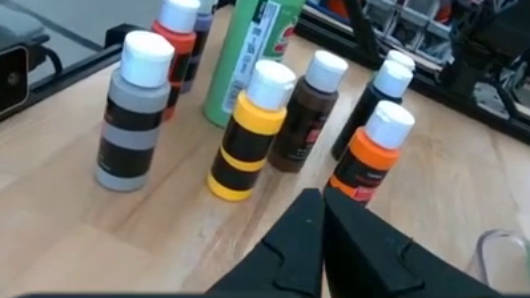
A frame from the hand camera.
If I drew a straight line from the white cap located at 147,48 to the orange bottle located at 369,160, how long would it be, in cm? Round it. Roughly 15 cm in a straight line.
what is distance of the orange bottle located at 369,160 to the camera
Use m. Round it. I'd say 0.29 m.
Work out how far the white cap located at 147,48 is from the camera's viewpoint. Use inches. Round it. 9 in.
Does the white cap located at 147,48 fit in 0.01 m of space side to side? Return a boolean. False
